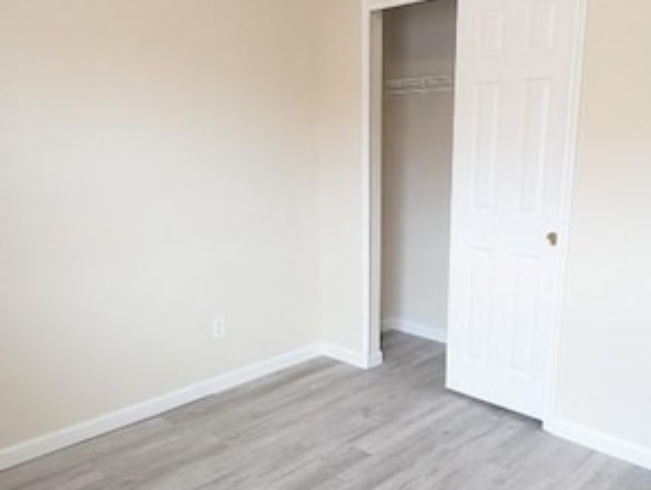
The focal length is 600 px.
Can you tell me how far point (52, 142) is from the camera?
267 centimetres

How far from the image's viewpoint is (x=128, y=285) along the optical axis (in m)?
2.99

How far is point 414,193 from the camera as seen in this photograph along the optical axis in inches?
170

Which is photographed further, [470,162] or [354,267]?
[354,267]

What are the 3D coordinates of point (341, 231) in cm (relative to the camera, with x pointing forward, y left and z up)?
(376, -11, 7)

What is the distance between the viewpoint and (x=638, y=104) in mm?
2401

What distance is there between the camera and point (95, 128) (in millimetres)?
2792

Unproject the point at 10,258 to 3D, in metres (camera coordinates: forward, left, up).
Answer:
(2.59, 1.33, -0.07)

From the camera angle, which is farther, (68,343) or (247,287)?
(247,287)

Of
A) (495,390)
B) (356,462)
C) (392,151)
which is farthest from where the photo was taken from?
(392,151)

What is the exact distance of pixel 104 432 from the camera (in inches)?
116

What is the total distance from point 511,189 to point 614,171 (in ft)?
1.73

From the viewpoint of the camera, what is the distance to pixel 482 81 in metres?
2.96

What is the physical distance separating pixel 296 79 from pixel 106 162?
50.9 inches

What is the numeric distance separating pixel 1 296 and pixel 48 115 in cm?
80

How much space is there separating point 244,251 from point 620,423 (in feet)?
6.99

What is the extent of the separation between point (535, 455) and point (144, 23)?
2700mm

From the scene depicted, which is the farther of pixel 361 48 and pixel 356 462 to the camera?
pixel 361 48

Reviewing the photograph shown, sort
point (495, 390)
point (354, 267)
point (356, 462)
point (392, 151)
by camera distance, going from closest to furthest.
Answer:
point (356, 462)
point (495, 390)
point (354, 267)
point (392, 151)

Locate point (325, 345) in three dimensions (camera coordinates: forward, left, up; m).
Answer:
(4.00, -0.01, -0.69)

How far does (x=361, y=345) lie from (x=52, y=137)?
2097mm

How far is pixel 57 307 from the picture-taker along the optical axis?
2741mm

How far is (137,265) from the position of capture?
3.01 metres
